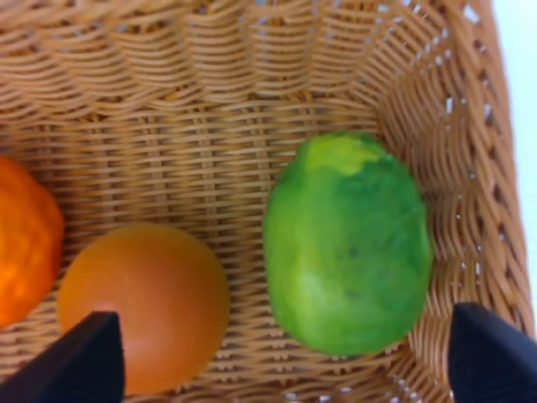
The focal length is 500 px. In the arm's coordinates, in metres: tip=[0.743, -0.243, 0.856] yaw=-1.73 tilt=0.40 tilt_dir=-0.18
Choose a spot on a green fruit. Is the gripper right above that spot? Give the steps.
Green fruit: pixel (347, 243)
Going straight down, the gripper lands at: (277, 289)
Error right in the picture: about 0.025 m
Error up in the picture: about 0.017 m
Picture right, in the arm's axes = (cos(yaw), sin(yaw)) = (cos(-1.73), sin(-1.73)) = (-0.159, -0.987)
Picture up, in the arm's axes = (-sin(yaw), cos(yaw)) = (0.987, -0.159)
Move = error right * picture right + error up * picture up = 0.025 * (-0.159, -0.987) + 0.017 * (0.987, -0.159) = (0.013, -0.027) m
New position = tip + move = (0.743, -0.243) + (0.013, -0.027) = (0.756, -0.270) m
Length of the move = sqrt(0.013^2 + (-0.027)^2) = 0.030 m
Lined up (within 0.02 m)? 0.030 >= 0.02, so no
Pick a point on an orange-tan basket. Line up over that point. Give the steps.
Orange-tan basket: pixel (163, 111)
Going straight down, the gripper lands at: (277, 289)
Error right in the picture: about -0.052 m
Error up in the picture: about 0.076 m
Picture right, in the arm's axes = (cos(yaw), sin(yaw)) = (cos(-1.73), sin(-1.73)) = (-0.159, -0.987)
Picture up, in the arm's axes = (-sin(yaw), cos(yaw)) = (0.987, -0.159)
Move = error right * picture right + error up * picture up = -0.052 * (-0.159, -0.987) + 0.076 * (0.987, -0.159) = (0.083, 0.039) m
New position = tip + move = (0.743, -0.243) + (0.083, 0.039) = (0.826, -0.204) m
Length of the move = sqrt(0.083^2 + 0.039^2) = 0.092 m
Lined up before the move (within 0.02 m)? 0.092 >= 0.02, so no
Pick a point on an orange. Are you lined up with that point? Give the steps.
Orange: pixel (152, 273)
Going straight down, the gripper lands at: (277, 289)
Error right in the picture: about -0.047 m
Error up in the picture: about 0.006 m
Picture right, in the arm's axes = (cos(yaw), sin(yaw)) = (cos(-1.73), sin(-1.73)) = (-0.159, -0.987)
Picture up, in the arm's axes = (-sin(yaw), cos(yaw)) = (0.987, -0.159)
Move = error right * picture right + error up * picture up = -0.047 * (-0.159, -0.987) + 0.006 * (0.987, -0.159) = (0.013, 0.045) m
New position = tip + move = (0.743, -0.243) + (0.013, 0.045) = (0.756, -0.198) m
Length of the move = sqrt(0.013^2 + 0.045^2) = 0.047 m
Lined up (within 0.02 m)? 0.047 >= 0.02, so no
